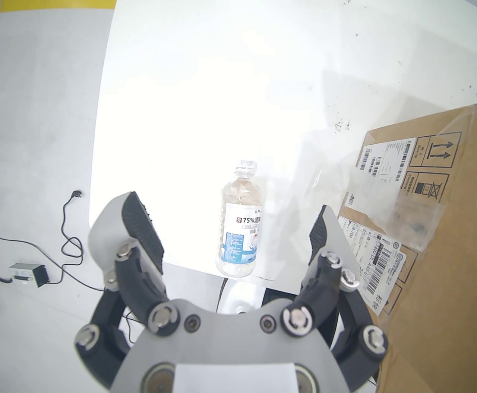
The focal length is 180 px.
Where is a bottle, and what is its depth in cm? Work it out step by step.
Location: (240, 226)
Opposite edges: (236, 278), (245, 160)
Size in pixels = √((245 − 236)² + (278 − 160)²) = 118 px
Actual size ≈ 18.1 cm
Depth = focal length × actual size ÷ size in pixels = 180 × 18.1 ÷ 118 = 27.6 cm
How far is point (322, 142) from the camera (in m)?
0.290
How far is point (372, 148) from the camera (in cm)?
25.6
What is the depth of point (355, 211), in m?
0.260
